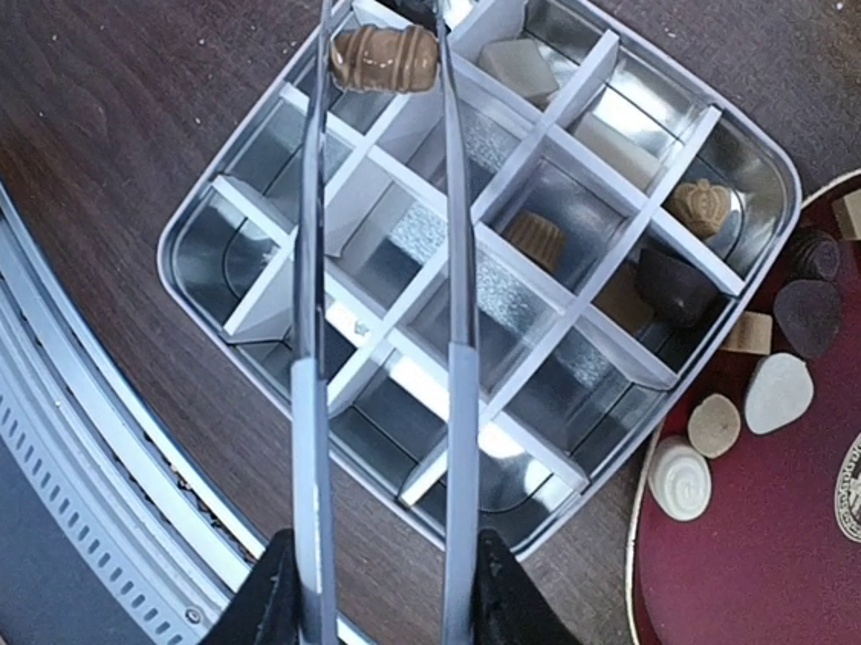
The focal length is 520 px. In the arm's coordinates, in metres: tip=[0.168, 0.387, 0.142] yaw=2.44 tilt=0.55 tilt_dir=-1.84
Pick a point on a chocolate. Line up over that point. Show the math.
Chocolate: at (808, 304)
Going straight down, the gripper lands at: (387, 551)
Error right in the picture ≈ 0.151 m
Error up in the picture ≈ 0.043 m
Picture right, in the arm's axes = (cos(yaw), sin(yaw)) = (cos(2.44), sin(2.44)) = (-0.764, 0.645)
Picture up, in the arm's axes = (-sin(yaw), cos(yaw)) = (-0.645, -0.764)
Move = error right × picture right + error up × picture up = 0.151 × (-0.764, 0.645) + 0.043 × (-0.645, -0.764) = (-0.143, 0.065) m
New position = tip + move = (0.168, 0.387) + (-0.143, 0.065) = (0.025, 0.452) m
Length of the move = √((-0.143)² + 0.065²) = 0.157 m
Lined up already (within 0.02 m)? 0.157 ≥ 0.02, so no
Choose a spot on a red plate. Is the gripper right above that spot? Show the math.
Red plate: at (763, 572)
Going straight down, the gripper lands at: (387, 551)
Error right in the picture ≈ 0.151 m
Error up in the picture ≈ -0.086 m
Picture right, in the arm's axes = (cos(yaw), sin(yaw)) = (cos(2.44), sin(2.44)) = (-0.764, 0.645)
Picture up, in the arm's axes = (-sin(yaw), cos(yaw)) = (-0.645, -0.764)
Move = error right × picture right + error up × picture up = 0.151 × (-0.764, 0.645) + (-0.086) × (-0.645, -0.764) = (-0.060, 0.163) m
New position = tip + move = (0.168, 0.387) + (-0.060, 0.163) = (0.108, 0.550) m
Length of the move = √((-0.060)² + 0.163²) = 0.174 m
Lined up (within 0.02 m)? 0.174 ≥ 0.02, so no
